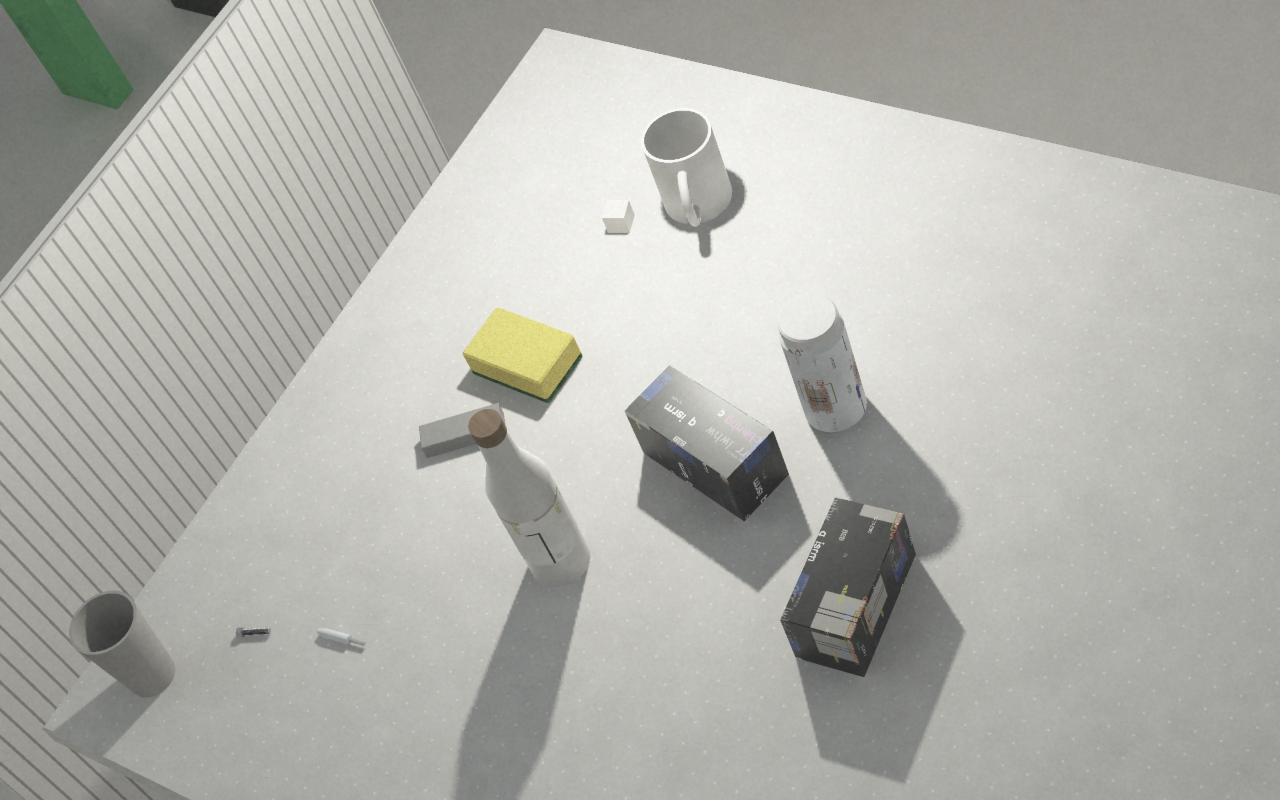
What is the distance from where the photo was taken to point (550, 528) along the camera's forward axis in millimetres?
1875

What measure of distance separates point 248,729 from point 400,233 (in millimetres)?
604

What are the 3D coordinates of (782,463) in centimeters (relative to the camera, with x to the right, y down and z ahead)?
(13.4, 6.0, 193.4)

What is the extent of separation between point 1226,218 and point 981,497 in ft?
1.26

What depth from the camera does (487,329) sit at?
6.917ft

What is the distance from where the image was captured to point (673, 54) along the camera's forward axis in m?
3.47

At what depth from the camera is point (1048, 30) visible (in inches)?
129.27

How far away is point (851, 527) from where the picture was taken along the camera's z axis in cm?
181.7

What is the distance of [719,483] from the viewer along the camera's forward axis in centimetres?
190.3

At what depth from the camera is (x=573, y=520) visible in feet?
6.28

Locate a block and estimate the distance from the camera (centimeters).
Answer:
(618,216), 216.9 centimeters

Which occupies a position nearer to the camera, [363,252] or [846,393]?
[846,393]

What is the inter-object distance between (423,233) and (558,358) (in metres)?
0.29

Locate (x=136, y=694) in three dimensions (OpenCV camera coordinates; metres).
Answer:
(-0.488, 0.285, 1.996)

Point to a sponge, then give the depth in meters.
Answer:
(522, 354), 2.077 meters

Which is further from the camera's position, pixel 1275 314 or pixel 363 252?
pixel 363 252

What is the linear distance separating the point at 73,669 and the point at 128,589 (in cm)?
11.5

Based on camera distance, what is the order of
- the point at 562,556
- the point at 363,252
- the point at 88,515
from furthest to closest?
the point at 363,252 → the point at 88,515 → the point at 562,556

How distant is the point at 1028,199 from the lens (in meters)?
2.07
